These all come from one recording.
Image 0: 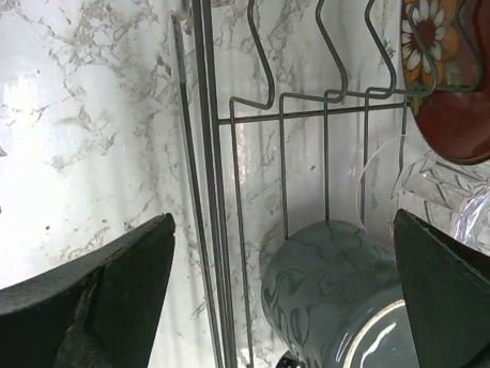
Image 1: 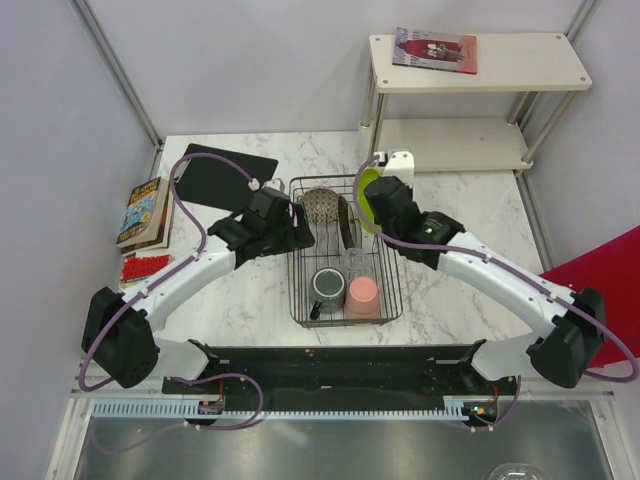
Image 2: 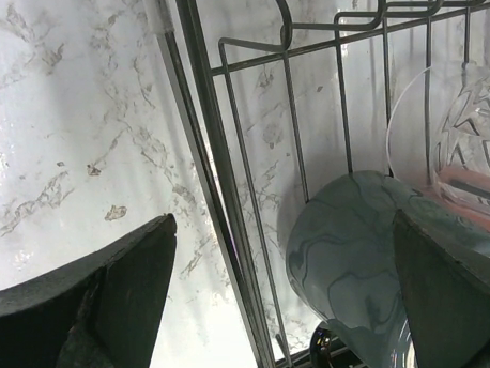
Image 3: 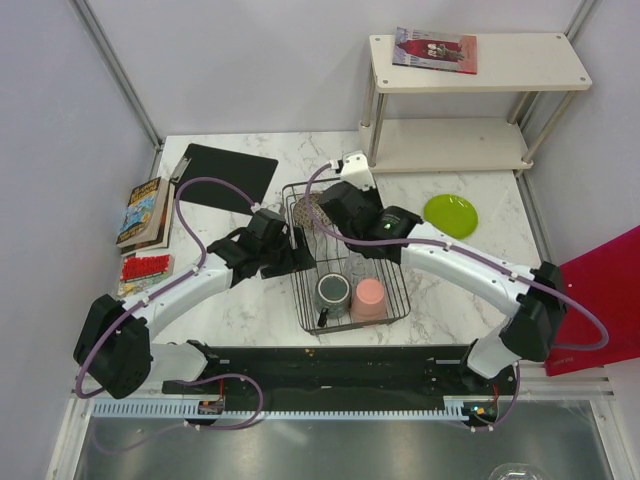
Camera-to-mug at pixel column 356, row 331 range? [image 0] The mug at pixel column 356, row 331 is at a depth of 196mm.
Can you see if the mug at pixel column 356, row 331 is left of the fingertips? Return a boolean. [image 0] False
